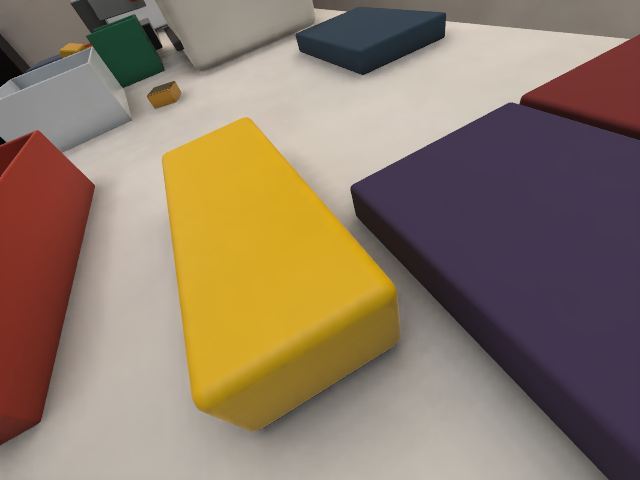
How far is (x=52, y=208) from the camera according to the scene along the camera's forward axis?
1.005 feet

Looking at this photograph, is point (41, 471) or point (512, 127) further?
point (512, 127)

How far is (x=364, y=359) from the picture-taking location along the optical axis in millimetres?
152

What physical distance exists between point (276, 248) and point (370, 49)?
0.406m

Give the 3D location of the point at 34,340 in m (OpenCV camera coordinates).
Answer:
(-0.213, 0.075, 0.213)

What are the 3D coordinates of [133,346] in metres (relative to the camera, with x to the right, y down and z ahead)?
(-0.138, 0.079, 0.212)

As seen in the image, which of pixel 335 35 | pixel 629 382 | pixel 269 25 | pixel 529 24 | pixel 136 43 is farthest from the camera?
pixel 529 24

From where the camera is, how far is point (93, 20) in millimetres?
906

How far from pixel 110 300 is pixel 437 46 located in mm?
551

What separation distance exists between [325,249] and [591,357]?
116 mm

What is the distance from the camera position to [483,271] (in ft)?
0.478

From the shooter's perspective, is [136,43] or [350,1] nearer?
[136,43]

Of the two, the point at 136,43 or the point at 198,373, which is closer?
the point at 198,373

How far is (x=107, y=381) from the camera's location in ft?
0.648

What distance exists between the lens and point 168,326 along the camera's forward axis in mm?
216

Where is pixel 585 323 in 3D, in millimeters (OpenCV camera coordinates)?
(111, 35, 119)

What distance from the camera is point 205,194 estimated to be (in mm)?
212

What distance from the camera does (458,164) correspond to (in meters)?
0.204

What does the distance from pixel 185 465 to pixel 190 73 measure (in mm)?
849

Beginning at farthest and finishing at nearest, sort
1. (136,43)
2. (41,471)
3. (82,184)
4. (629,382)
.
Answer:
(136,43)
(82,184)
(41,471)
(629,382)

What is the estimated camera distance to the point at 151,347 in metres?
0.207

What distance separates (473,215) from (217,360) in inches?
6.22

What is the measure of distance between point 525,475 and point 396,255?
0.123m
